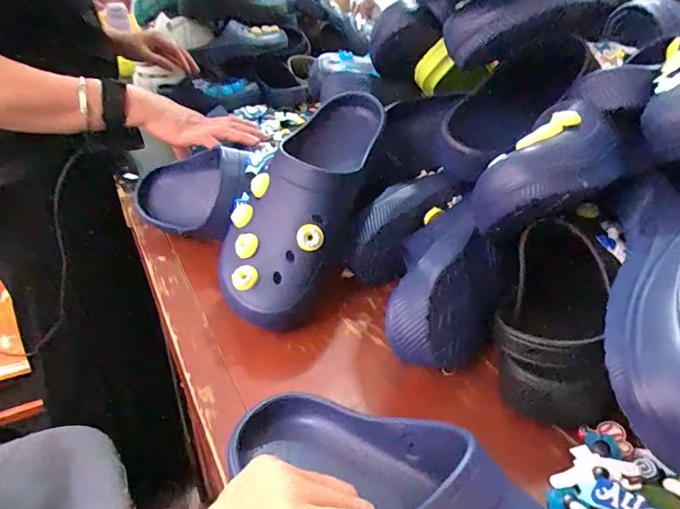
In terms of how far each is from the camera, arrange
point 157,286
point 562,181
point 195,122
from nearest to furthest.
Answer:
point 562,181
point 157,286
point 195,122

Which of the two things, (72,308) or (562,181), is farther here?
(72,308)

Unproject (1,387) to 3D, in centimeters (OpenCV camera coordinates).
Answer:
(-71.3, 27.9, 98.2)

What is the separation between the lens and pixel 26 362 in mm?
981

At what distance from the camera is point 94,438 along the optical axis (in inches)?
31.66

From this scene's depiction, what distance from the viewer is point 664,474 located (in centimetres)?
32.7

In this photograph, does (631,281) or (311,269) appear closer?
(631,281)

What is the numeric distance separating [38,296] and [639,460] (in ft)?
3.343

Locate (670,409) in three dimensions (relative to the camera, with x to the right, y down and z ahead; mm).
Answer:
(197, 93, 278)

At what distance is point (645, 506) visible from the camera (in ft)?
0.964

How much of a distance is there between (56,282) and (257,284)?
69.4 cm

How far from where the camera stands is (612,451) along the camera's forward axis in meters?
0.332

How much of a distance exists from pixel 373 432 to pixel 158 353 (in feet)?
2.868

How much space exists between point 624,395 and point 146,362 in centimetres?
99.8

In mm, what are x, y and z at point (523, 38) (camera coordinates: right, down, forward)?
(185, -218, 471)

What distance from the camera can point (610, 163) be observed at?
0.394m

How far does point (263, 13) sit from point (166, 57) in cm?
43.2

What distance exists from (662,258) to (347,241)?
0.266 m

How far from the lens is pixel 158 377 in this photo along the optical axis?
107.8cm

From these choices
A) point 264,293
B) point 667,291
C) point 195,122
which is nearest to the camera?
point 667,291

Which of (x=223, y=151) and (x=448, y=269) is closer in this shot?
(x=448, y=269)

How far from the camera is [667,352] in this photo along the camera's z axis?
0.288 metres

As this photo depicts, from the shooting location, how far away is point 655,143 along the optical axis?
39.0cm
